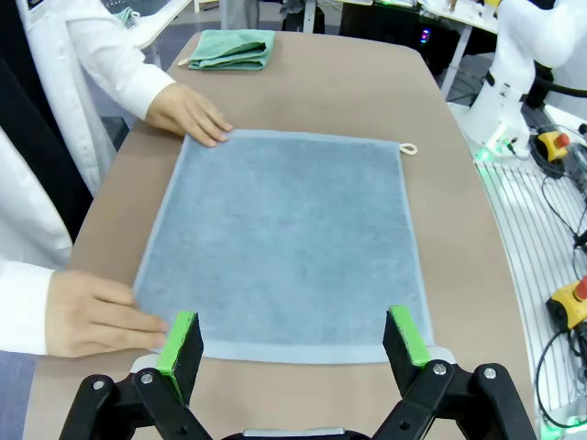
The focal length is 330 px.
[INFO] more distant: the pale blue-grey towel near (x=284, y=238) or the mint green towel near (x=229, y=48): The mint green towel.
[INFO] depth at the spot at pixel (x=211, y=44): 668 mm.
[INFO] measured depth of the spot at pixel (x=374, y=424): 284 mm.
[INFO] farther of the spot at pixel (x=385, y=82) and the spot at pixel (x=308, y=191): The spot at pixel (x=385, y=82).
